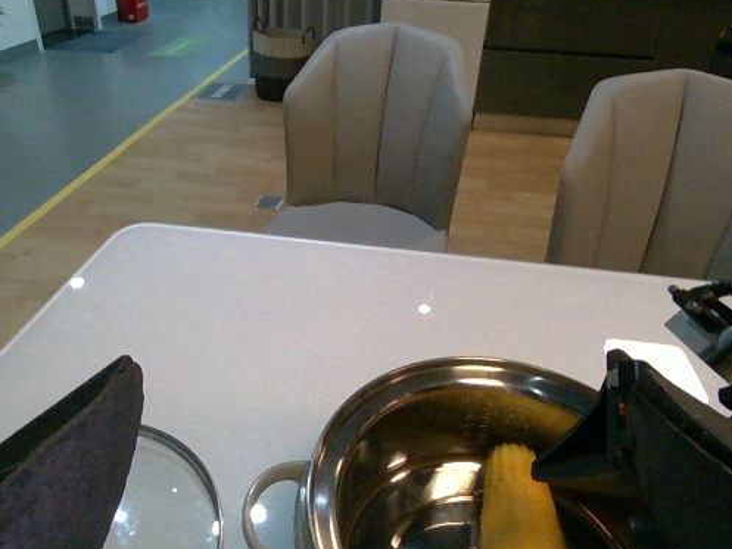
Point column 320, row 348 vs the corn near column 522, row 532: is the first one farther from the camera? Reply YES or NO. YES
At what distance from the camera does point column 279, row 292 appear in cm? 75.4
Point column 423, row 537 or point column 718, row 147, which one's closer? point column 423, row 537
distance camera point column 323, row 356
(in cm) 65.2
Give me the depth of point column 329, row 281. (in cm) 77.9
